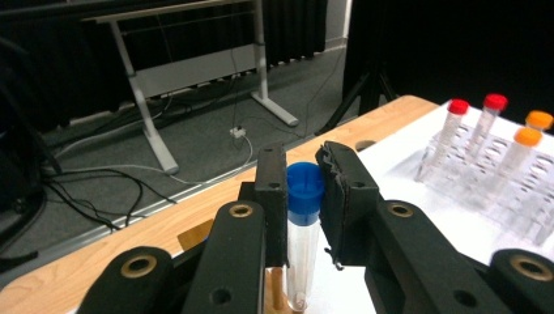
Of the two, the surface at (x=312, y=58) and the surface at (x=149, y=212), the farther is the surface at (x=312, y=58).
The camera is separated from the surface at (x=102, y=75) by 1.78 m.
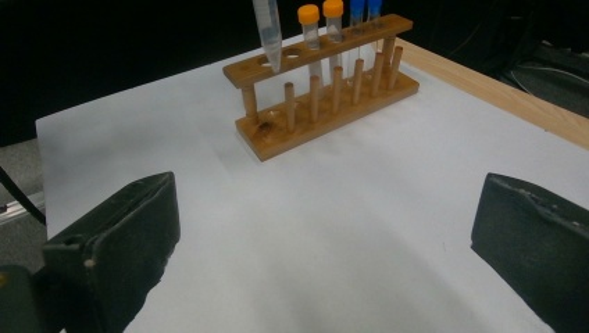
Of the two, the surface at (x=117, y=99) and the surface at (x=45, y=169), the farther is the surface at (x=117, y=99).
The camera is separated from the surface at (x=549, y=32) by 1.68 m.
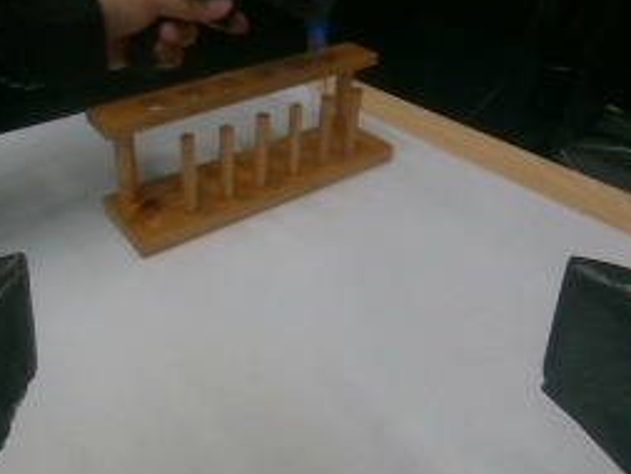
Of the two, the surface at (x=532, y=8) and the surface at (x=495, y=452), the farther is the surface at (x=532, y=8).
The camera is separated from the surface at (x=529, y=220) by 0.43 m.
